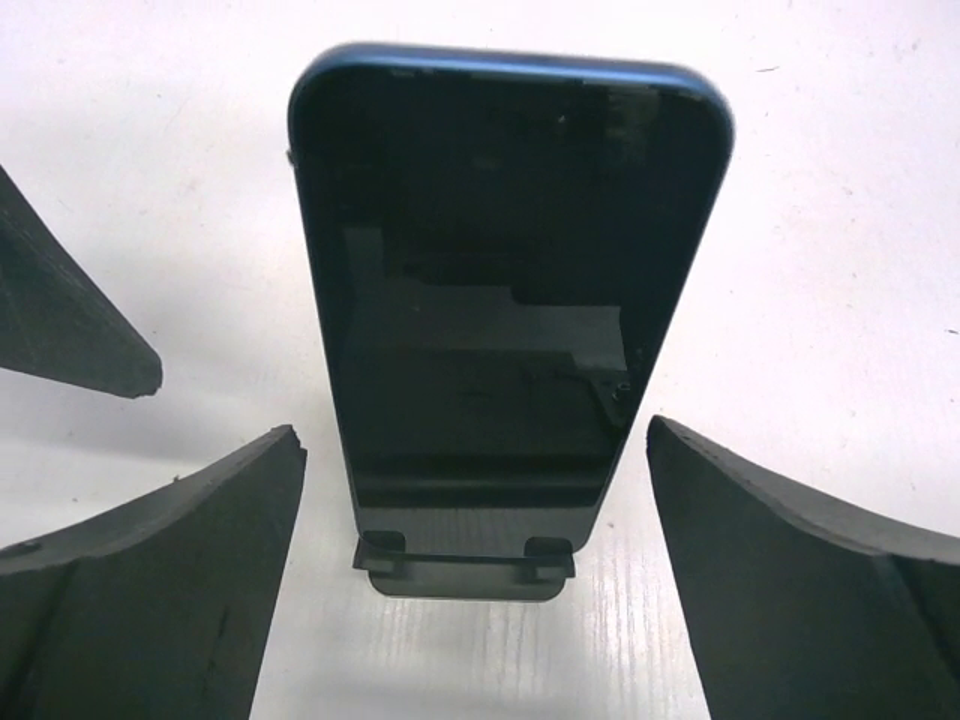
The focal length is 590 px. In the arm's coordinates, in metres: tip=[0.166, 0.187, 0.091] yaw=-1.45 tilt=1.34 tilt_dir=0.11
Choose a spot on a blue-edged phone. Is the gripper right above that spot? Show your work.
Blue-edged phone: at (503, 300)
Going straight down, the gripper lands at: (476, 437)
Offset right in the picture: about 0.005 m
Offset up in the picture: about 0.013 m
Picture right, in the arm's axes = (cos(yaw), sin(yaw)) = (cos(-1.45), sin(-1.45)) = (0.121, -0.993)
Picture up, in the arm's axes = (-sin(yaw), cos(yaw)) = (0.993, 0.121)
Move = offset right * picture right + offset up * picture up = 0.005 * (0.121, -0.993) + 0.013 * (0.993, 0.121) = (0.014, -0.003) m
Target = tip + move = (0.166, 0.187) + (0.014, -0.003) = (0.180, 0.184) m
Distance to move = sqrt(0.014^2 + (-0.003)^2) = 0.014 m
Lined up (within 0.02 m)? 0.014 < 0.02, so yes
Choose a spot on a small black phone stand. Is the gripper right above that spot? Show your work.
Small black phone stand: at (465, 566)
Going straight down, the gripper lands at: (476, 437)
Offset right in the picture: about -0.003 m
Offset up in the picture: about -0.024 m
Picture right, in the arm's axes = (cos(yaw), sin(yaw)) = (cos(-1.45), sin(-1.45)) = (0.121, -0.993)
Picture up, in the arm's axes = (-sin(yaw), cos(yaw)) = (0.993, 0.121)
Move = offset right * picture right + offset up * picture up = -0.003 * (0.121, -0.993) + (-0.024) * (0.993, 0.121) = (-0.024, 0.000) m
Target = tip + move = (0.166, 0.187) + (-0.024, 0.000) = (0.142, 0.187) m
Distance to move = sqrt((-0.024)^2 + 0.000^2) = 0.024 m
Lined up (within 0.02 m)? 0.024 >= 0.02, so no
